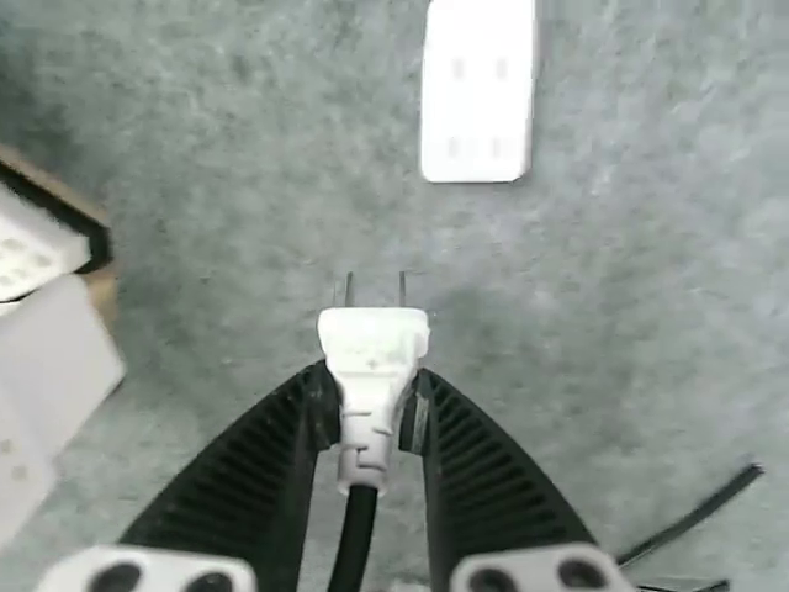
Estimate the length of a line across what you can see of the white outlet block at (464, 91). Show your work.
Actual span ~ 3.1 cm
Edge pixels: (422, 91), (533, 91)
Apparent span = 533 - 422 = 111 px
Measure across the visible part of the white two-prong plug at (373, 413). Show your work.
Actual span ~ 3.6 cm
Edge pixels: (373, 307), (373, 486)
Apparent span = 486 - 307 = 179 px
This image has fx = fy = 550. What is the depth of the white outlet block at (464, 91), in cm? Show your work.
Distance = focal length * actual span / apparent span = 550 * 3.1 / 111 = 15.4 cm
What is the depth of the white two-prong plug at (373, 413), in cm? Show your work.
Distance = focal length * actual span / apparent span = 550 * 3.6 / 179 = 11.1 cm
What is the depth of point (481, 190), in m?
0.19
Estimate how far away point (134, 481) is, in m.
0.25
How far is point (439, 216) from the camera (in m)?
0.19
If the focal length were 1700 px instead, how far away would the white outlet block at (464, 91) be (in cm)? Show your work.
Distance = focal length * actual span / apparent span = 1700 * 3.1 / 111 = 47.5 cm
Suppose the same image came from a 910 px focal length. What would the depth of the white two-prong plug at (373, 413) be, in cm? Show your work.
Distance = focal length * actual span / apparent span = 910 * 3.6 / 179 = 18.3 cm
